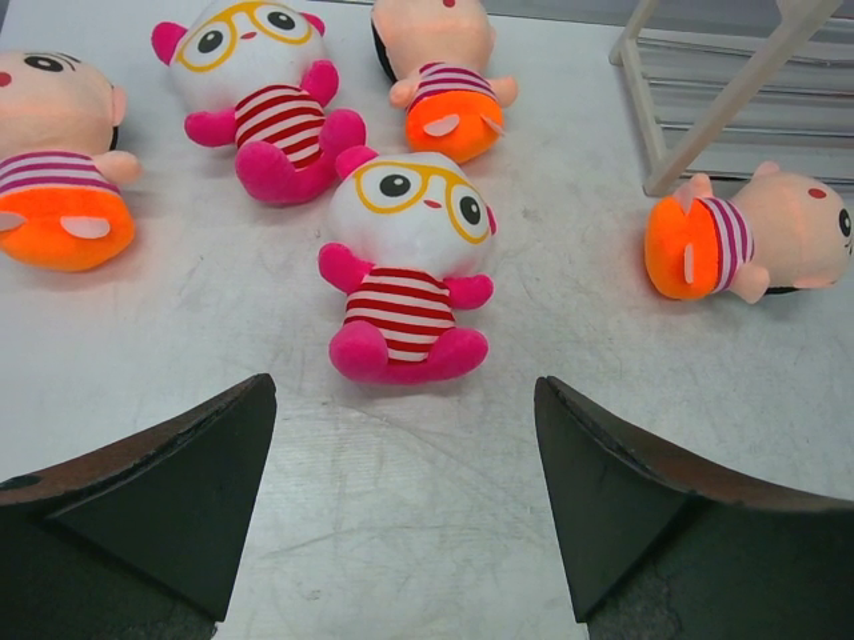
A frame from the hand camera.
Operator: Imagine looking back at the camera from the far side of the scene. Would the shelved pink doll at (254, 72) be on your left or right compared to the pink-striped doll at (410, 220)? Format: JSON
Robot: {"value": "right"}
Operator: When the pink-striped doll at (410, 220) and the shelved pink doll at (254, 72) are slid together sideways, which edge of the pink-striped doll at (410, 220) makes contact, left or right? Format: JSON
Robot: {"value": "left"}
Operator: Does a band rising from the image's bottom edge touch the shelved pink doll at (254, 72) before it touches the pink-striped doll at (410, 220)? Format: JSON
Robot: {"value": "no"}
